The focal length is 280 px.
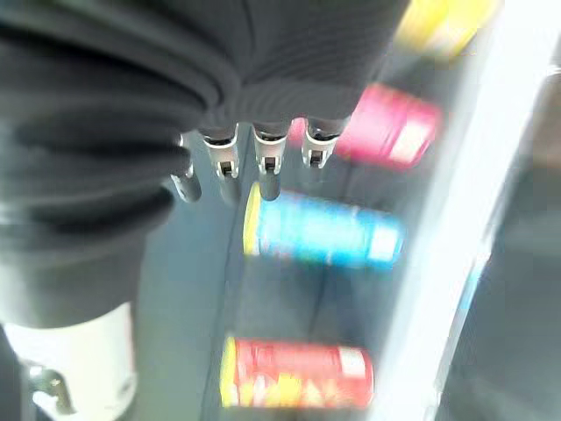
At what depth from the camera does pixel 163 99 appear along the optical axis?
5.0cm

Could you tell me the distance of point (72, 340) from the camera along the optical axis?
6.4cm

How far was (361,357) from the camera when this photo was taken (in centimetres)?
32.9

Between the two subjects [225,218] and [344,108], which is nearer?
[344,108]

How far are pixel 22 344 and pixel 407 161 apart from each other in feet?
1.14

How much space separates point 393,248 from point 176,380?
482 mm

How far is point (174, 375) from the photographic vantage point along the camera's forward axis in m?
0.54

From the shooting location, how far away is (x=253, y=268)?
1.724ft

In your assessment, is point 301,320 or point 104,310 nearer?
point 104,310

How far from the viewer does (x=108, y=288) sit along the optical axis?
0.06 metres

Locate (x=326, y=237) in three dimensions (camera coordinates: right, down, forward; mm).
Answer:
(64, 14, 298)

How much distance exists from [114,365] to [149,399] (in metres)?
0.55

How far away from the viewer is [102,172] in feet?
0.16

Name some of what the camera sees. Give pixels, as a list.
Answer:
- red can (297, 376)
- blue can (319, 231)
- pink can (385, 128)

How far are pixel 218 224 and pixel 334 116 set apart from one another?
0.43 m

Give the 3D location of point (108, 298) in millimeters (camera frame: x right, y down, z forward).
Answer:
(-37, 17, 65)

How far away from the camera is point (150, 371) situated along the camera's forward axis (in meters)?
0.53

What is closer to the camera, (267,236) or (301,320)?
(267,236)
